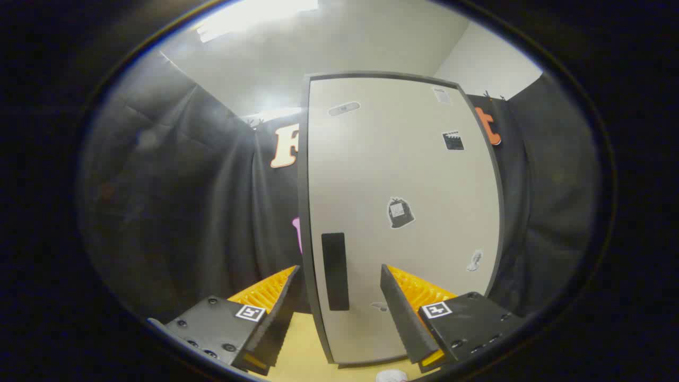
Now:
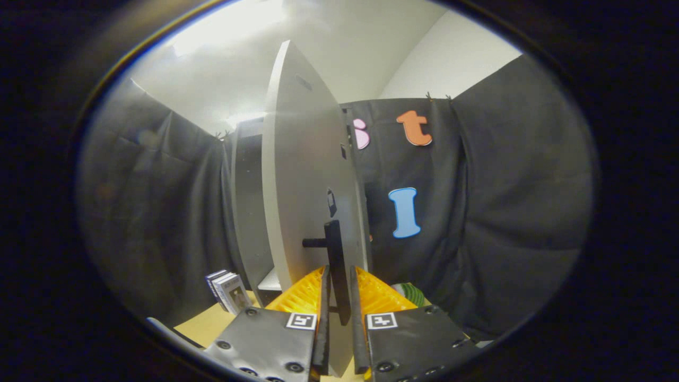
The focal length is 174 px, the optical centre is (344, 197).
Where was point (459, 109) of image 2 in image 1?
[514, 111]
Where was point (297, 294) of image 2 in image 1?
on the gripper
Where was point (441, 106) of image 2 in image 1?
[500, 106]
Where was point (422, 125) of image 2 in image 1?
[490, 123]
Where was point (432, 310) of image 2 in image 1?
on the gripper
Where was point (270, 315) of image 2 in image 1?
on the gripper
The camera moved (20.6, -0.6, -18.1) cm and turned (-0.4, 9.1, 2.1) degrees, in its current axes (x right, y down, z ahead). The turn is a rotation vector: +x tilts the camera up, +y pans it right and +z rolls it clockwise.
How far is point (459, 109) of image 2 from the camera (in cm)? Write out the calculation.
Match in image 1: (514, 111)
Lens distortion: too large to triangulate
Depth by eye ≈ 83.4 cm
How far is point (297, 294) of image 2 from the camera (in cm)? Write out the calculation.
Match in image 1: it moves with the camera, so can't triangulate
Depth by eye ≈ 9.4 cm
